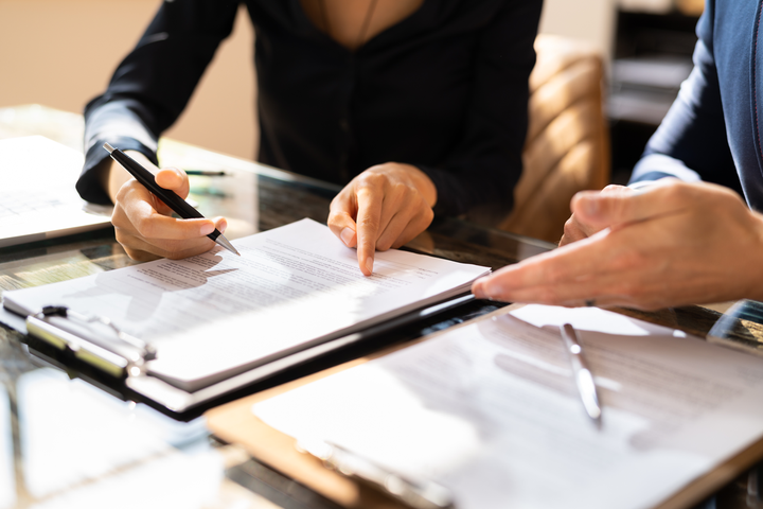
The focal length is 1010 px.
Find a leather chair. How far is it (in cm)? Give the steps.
Location: (560, 138)
Edge pixels: (545, 240), (577, 40)
Apparent size = sqrt((577 - 545)**2 + (240 - 40)**2) = 203 px
True size ~ 29.6 cm
Distance from the camera = focal length * true size / apparent size = 1010 * 29.6 / 203 = 147.3 cm
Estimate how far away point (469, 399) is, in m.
0.591
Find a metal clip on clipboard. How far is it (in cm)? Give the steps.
Location: (91, 340)
Edge pixels: (29, 316), (155, 357)
Apparent size = sqrt((155 - 29)**2 + (357 - 316)**2) = 133 px
True size ~ 8.5 cm
Distance from the camera = focal length * true size / apparent size = 1010 * 8.5 / 133 = 64.5 cm
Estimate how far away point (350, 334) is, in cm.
67.0
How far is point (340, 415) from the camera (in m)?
0.578
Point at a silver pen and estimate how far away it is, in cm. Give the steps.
Location: (582, 373)
Edge pixels: (566, 323), (599, 425)
Apparent size = sqrt((599 - 566)**2 + (425 - 323)**2) = 107 px
True size ~ 6.4 cm
Distance from the camera = focal length * true size / apparent size = 1010 * 6.4 / 107 = 60.4 cm
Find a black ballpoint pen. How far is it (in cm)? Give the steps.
Location: (164, 193)
Edge pixels: (104, 143), (240, 255)
Apparent size = sqrt((240 - 104)**2 + (255 - 143)**2) = 176 px
True size ~ 14.3 cm
Distance from the camera = focal length * true size / apparent size = 1010 * 14.3 / 176 = 82.1 cm
